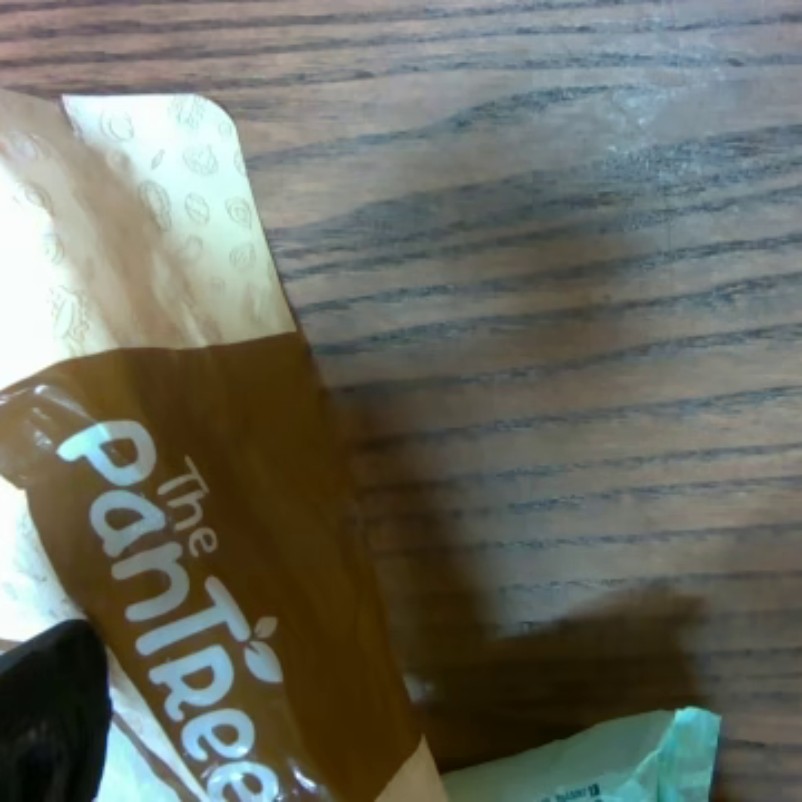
### How does the arm need to move the fingertips, in the gripper frame, to reach the brown packet seen at column 112, row 488? Answer in a sentence.
I can touch the brown packet seen at column 112, row 488 with my fingertips by moving 47 mm left, 23 mm up and 5 mm forward.

